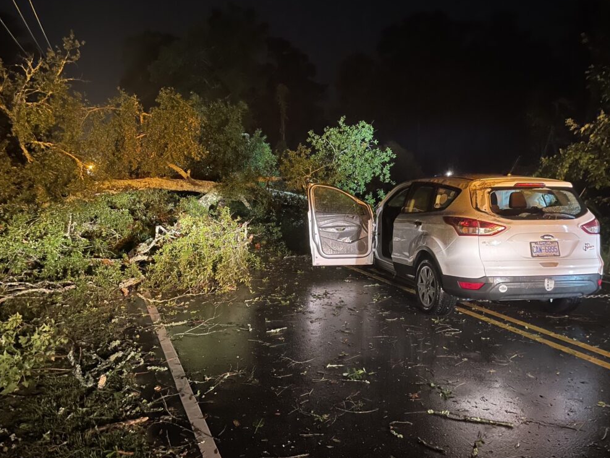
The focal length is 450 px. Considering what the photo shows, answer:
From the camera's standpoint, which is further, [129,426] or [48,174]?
[48,174]

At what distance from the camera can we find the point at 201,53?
31.6 m

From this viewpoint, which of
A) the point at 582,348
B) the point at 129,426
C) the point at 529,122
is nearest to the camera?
the point at 129,426

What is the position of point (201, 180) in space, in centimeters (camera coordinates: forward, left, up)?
(1260, 287, 135)

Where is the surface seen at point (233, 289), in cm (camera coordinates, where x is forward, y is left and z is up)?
(759, 119, -101)

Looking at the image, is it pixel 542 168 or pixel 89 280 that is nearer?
pixel 89 280

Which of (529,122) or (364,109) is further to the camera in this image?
(364,109)

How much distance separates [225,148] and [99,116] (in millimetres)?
3474

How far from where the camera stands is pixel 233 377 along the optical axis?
418 cm

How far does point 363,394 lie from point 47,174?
318 inches

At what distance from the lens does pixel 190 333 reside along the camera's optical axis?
5.42 m

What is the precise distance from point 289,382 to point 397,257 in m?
3.20

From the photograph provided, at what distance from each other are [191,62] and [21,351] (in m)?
30.1

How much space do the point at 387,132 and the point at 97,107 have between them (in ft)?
81.1

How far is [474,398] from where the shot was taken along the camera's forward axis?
12.1ft

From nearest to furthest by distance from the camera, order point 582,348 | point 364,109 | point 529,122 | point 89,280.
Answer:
1. point 582,348
2. point 89,280
3. point 529,122
4. point 364,109

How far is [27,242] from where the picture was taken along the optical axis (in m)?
7.23

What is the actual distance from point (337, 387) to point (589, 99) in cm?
1635

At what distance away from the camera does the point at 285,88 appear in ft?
113

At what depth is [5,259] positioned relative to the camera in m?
7.12

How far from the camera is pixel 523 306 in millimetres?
6187

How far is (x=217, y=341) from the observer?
514cm

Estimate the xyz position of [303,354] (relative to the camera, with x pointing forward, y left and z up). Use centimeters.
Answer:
(473, 1, -130)
